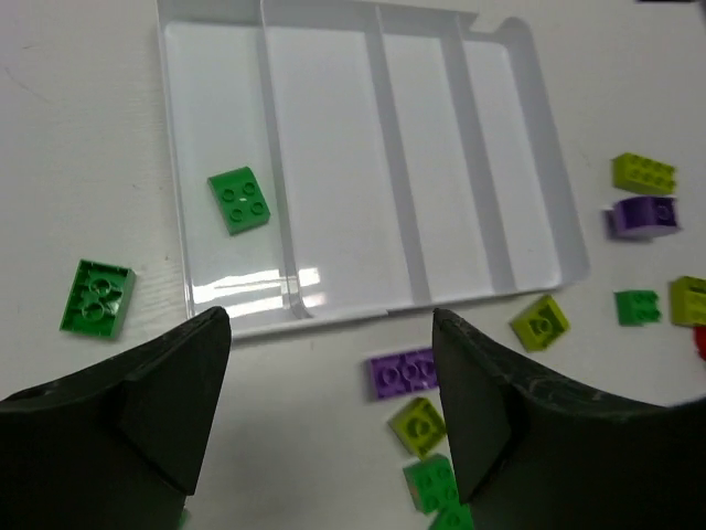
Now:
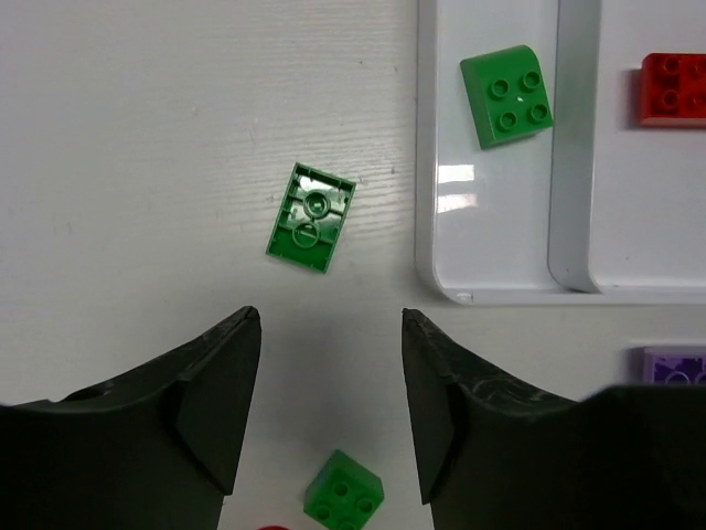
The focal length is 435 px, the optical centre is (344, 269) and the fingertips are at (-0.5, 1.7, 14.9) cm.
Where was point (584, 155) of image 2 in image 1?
[288, 233]
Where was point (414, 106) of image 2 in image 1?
[176, 211]
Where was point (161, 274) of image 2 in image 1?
out of view
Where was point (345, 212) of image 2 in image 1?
[127, 291]
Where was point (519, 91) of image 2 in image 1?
[243, 194]
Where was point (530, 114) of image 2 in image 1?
[251, 208]
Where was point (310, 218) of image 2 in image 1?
[96, 299]
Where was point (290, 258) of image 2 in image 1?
[81, 331]
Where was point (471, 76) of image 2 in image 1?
[214, 188]
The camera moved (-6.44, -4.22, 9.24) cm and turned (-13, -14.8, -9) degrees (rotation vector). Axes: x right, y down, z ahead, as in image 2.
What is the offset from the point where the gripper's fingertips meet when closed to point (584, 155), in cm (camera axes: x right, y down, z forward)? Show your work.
Match in image 1: (288, 233)
Lens distortion: small
Corrected for the turn = (288, 233) rotated by (13, 14.8, 9) degrees = (416, 130)
Parallax in x = 416 - 584 = -168 px
Pixels from centre = 416 - 344 = 72 px
Depth = (focal length × move right - pixels from centre × move ahead) / parallax = (435 × (-6.44) - 72 × 9.24) / (-168) = (-2801.4 - 665.28) / (-168) = -3466.68 / (-168) = 20.6 cm
Right of the camera ≈ 11.5 cm
Down from the camera ≈ -5.5 cm
From the fingertips = (right, down, depth) - fingertips = (11.5, -5.5, 20.6) - (-0.5, 1.7, 14.9) = (12.0, -7.2, 5.7) cm
Between the fingers? no
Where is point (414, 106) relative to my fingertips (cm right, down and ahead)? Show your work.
Match in image 1: (176, 211)
Lens distortion: small
Corrected for the turn = (176, 211) rotated by (13, 14.8, 9) degrees = (308, 95)
Parallax in x = 308 - 414 = -106 px
Pixels from centre = 308 - 344 = -36 px
Depth = (focal length × move right - pixels from centre × move ahead) / parallax = (435 × (-6.44) - (-36) × 9.24) / (-106) = (-2801.4 - (-332.64)) / (-106) = -2468.76 / (-106) = 23.3 cm
Right of the camera = (x - centre x) × depth / focal length = (414 - 344) × 23.3 / 435 = 3.7 cm
Down from the camera = (y - centre y) × depth / focal length = (106 - 269) × 23.3 / 435 = -8.7 cm
From the fingertips = (right, down, depth) - fingertips = (3.7, -8.7, 23.3) - (-0.5, 1.7, 14.9) = (4.2, -10.4, 8.4) cm
Between the fingers? no
